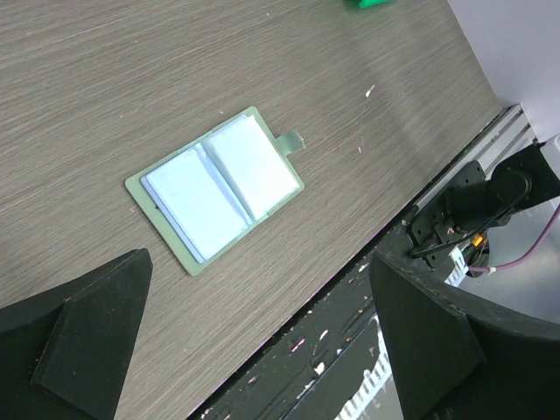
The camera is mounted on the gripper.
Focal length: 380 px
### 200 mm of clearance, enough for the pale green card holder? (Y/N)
Y.

